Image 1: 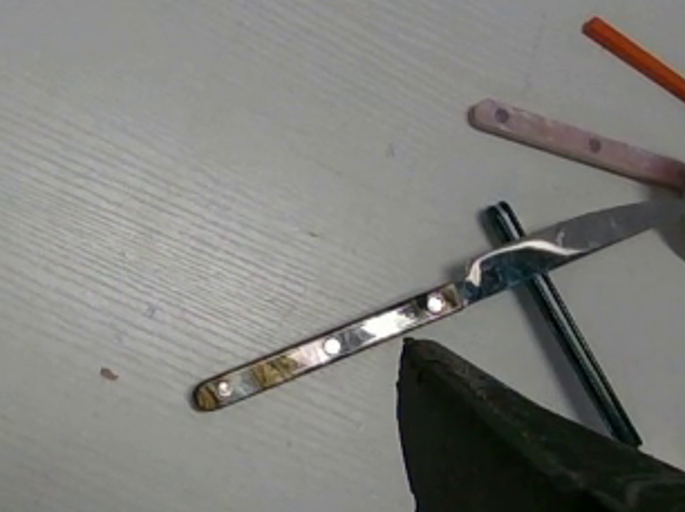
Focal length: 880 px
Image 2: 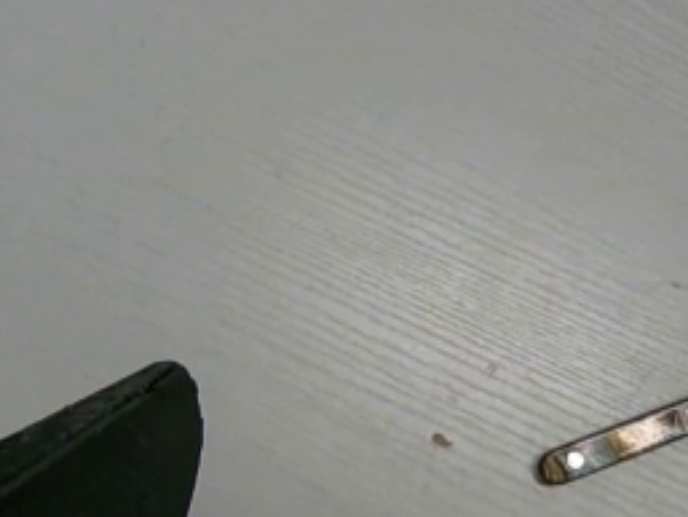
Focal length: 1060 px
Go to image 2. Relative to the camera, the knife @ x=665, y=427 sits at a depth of 13.9 inches.
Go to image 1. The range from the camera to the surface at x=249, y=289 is 13.9 inches.
